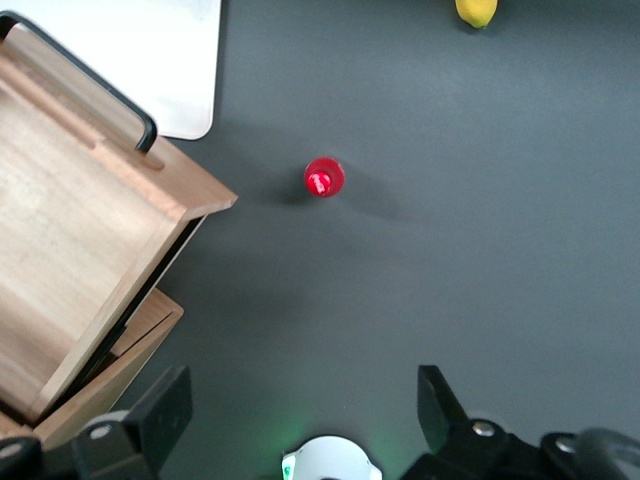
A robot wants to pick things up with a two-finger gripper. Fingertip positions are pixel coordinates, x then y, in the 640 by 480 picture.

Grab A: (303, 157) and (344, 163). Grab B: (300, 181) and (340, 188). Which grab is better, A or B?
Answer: B

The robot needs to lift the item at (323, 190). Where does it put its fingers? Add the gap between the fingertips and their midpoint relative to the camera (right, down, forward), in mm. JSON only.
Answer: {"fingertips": [[304, 163], [345, 192]], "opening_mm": 58, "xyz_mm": [0, -73, 449]}

